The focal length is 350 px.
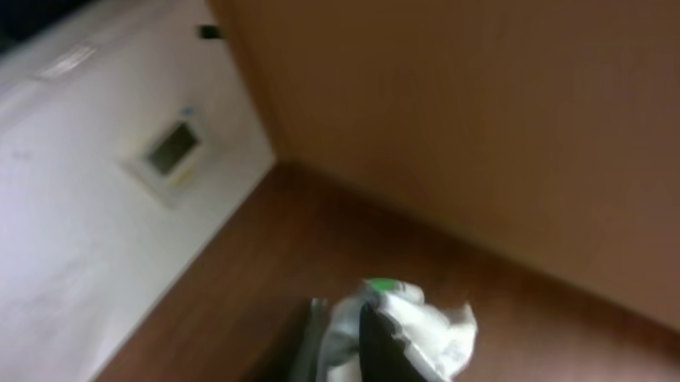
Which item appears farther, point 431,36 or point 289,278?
point 289,278

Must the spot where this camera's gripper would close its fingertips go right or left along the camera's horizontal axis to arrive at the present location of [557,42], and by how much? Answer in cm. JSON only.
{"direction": "right", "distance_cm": 18.3}

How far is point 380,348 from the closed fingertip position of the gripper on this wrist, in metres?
0.031

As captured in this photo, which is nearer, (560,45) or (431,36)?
(560,45)

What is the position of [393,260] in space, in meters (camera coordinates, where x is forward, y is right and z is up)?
(0.592, 0.097, -0.122)

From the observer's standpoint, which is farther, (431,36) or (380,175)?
(380,175)

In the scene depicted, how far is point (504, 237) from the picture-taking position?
0.527 meters

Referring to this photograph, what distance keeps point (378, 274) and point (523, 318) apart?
22.5cm

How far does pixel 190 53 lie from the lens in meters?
0.484

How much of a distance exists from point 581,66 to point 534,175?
150mm

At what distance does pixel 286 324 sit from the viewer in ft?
1.829

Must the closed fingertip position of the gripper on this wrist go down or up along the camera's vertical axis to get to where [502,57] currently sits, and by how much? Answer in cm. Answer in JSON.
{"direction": "up", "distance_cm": 15.8}

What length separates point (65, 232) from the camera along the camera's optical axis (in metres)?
0.435

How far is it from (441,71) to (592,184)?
0.668 feet

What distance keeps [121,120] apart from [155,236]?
0.667ft

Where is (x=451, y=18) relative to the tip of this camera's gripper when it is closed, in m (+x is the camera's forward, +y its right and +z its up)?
(0.223, 0.106, 0.194)

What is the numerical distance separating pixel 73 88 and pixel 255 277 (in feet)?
1.262

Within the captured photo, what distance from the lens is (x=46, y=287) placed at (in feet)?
1.441

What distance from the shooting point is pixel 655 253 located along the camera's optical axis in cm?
39.4

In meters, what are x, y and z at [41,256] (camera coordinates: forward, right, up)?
(0.422, -0.364, -0.082)

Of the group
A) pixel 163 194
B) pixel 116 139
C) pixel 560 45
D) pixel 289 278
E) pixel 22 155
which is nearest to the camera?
pixel 560 45

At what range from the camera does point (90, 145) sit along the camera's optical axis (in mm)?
421

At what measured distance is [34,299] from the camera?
17.09 inches

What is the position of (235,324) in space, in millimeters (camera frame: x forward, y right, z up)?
(570, -168, -223)

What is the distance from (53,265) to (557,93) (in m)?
0.609

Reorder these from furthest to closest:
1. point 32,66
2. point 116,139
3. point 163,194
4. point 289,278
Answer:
point 289,278, point 163,194, point 116,139, point 32,66

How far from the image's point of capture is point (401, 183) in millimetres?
575
